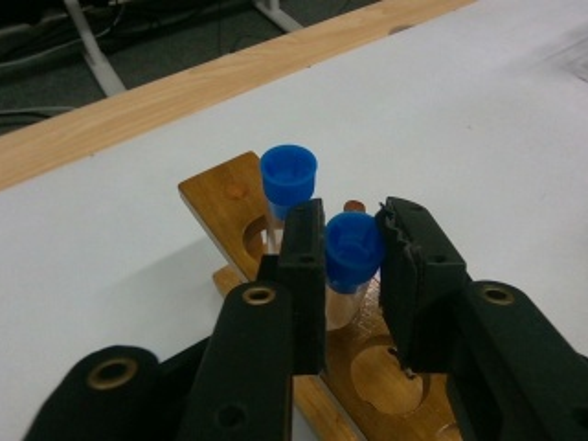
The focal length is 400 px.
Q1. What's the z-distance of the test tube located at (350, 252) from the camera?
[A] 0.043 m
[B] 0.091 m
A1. [B] 0.091 m

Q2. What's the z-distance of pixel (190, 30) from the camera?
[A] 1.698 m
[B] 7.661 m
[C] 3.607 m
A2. [A] 1.698 m

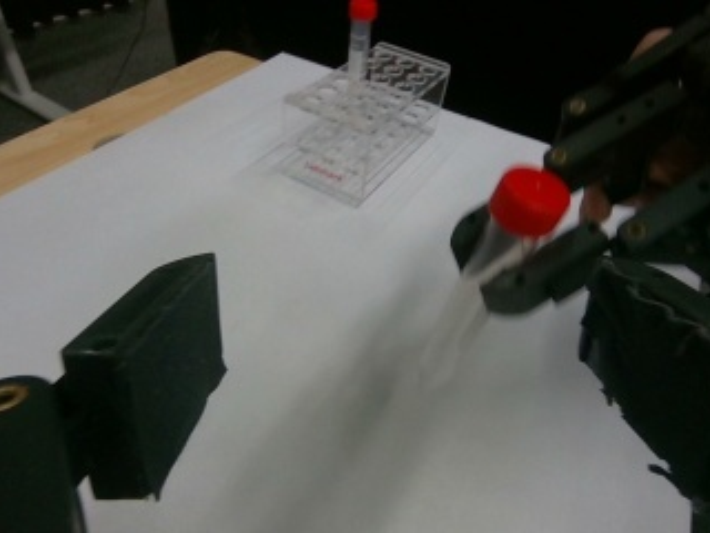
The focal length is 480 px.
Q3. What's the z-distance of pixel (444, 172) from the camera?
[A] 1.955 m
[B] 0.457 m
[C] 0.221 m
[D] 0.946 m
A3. [B] 0.457 m

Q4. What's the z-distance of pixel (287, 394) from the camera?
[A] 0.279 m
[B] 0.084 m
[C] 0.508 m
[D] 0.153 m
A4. [A] 0.279 m

